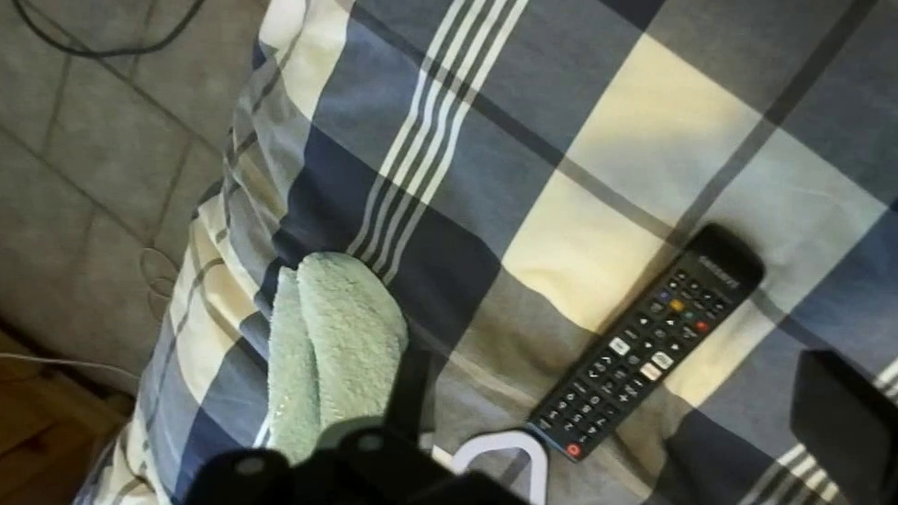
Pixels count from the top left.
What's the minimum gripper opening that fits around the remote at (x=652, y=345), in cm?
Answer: approx. 4.3 cm
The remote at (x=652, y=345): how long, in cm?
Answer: approx. 17.4 cm
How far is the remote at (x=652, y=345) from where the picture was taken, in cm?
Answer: approx. 38.4 cm
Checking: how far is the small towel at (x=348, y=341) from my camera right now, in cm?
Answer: approx. 43.5 cm
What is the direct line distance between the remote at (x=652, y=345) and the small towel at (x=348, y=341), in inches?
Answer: approx. 7.5 in
